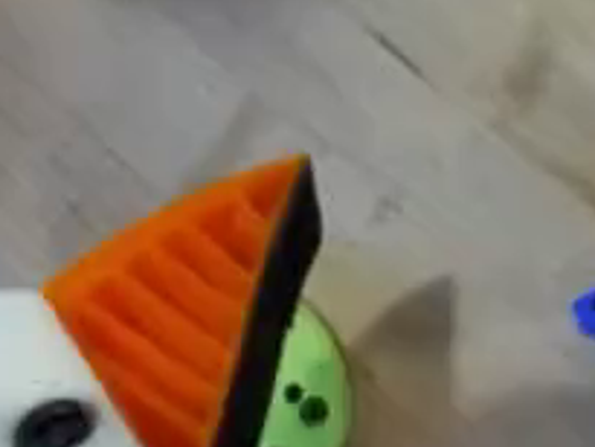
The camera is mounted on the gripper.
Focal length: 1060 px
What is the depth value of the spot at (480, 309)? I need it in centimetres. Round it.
I'd estimate 37 cm.

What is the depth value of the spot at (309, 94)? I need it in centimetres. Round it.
I'd estimate 40 cm.

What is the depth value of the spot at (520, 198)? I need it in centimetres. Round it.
I'd estimate 38 cm.

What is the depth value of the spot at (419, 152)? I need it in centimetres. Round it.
I'd estimate 39 cm.

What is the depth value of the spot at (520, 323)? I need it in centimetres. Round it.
I'd estimate 37 cm.

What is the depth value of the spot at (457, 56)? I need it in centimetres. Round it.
I'd estimate 39 cm.

